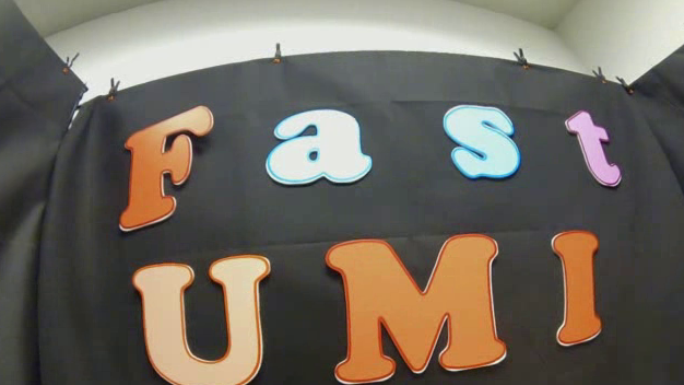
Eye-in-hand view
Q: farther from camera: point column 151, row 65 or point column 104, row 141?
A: point column 151, row 65
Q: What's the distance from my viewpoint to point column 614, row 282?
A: 73.0 centimetres
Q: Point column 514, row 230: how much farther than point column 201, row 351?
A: 15.0 centimetres
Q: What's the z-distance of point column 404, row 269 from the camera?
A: 70.7 centimetres
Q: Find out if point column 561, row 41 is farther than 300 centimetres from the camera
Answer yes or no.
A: no
